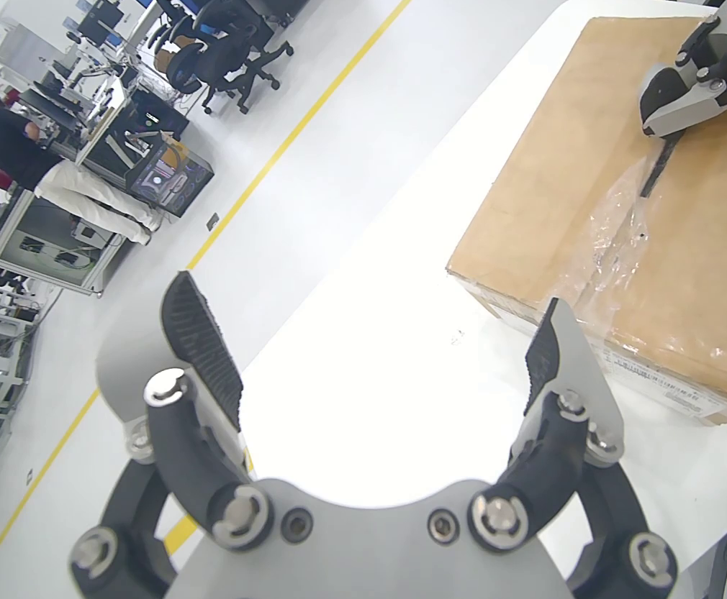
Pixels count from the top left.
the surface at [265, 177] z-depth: 2.20m
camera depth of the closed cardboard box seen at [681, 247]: 0.22m
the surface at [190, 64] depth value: 2.78m
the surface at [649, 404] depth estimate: 0.33m
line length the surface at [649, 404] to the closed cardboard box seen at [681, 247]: 0.19m
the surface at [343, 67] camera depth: 2.14m
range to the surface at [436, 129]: 1.50m
